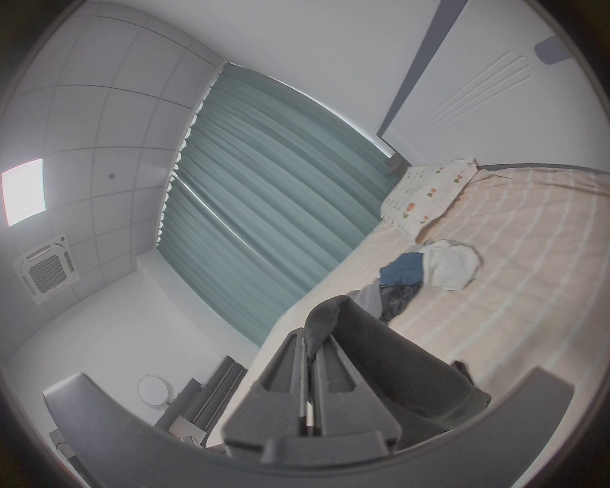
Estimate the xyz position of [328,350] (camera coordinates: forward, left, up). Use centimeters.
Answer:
(6.9, -1.2, -5.0)

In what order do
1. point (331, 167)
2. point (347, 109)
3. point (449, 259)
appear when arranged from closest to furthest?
1. point (449, 259)
2. point (347, 109)
3. point (331, 167)

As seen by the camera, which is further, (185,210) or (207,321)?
(207,321)

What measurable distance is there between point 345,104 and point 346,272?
3.998 feet

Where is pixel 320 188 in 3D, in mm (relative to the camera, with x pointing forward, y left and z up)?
(1558, -155, 547)

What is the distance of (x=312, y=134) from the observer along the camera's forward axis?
1.405 meters

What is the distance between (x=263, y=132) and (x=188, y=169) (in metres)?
1.219

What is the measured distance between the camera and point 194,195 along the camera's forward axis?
76.77 inches

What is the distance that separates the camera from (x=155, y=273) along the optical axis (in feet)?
7.522

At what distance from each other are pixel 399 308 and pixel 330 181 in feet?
4.388

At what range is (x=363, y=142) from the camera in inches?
52.18

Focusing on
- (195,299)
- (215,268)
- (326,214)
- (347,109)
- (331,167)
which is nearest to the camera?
(347,109)

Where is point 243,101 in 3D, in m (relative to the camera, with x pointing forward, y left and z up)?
(1.406, 0.676, 1.591)

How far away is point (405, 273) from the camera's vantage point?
0.436 m

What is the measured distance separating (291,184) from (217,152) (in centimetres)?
103.2

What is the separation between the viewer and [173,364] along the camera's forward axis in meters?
1.759

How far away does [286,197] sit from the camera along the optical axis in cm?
166.6

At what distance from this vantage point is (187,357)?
196.9 centimetres

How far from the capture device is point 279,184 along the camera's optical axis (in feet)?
5.373

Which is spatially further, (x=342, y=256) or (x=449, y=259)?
(x=342, y=256)

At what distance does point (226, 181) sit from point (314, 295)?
160.3 centimetres

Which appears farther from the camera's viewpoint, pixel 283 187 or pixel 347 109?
pixel 283 187

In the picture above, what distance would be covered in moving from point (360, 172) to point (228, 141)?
149.8 cm
